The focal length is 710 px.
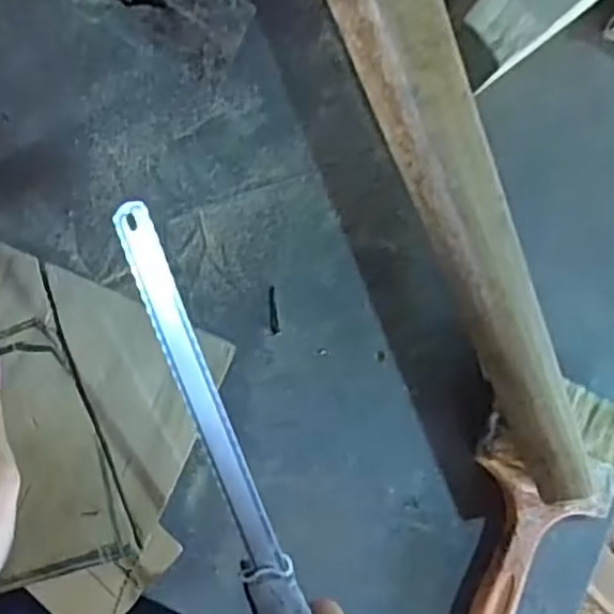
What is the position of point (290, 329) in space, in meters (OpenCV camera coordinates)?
(-0.014, 0.016, 0.443)

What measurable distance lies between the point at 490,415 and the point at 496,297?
0.07m

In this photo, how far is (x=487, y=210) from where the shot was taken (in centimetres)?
45.7

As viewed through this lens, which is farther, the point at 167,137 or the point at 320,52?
the point at 320,52

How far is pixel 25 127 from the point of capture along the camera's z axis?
1.347 feet

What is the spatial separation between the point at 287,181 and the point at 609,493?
275 millimetres

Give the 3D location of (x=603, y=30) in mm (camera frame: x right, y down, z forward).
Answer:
(180, -171, 571)

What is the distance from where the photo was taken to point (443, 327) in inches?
18.89

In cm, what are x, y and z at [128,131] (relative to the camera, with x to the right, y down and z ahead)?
(-11.0, -10.3, 43.7)

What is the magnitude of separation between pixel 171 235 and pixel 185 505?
0.527 feet

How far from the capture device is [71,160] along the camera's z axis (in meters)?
0.42

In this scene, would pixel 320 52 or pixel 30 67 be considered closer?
pixel 30 67

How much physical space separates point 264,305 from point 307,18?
0.18 metres

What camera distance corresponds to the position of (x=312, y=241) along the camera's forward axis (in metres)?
0.46

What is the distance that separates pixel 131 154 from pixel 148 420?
6.91 inches

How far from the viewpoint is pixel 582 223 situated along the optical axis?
552 millimetres

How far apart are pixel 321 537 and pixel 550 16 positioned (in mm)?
337

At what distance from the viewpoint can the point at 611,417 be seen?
1.626 ft

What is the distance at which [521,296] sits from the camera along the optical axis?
1.479ft

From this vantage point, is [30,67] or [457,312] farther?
[457,312]

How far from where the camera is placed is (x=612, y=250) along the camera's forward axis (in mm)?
552
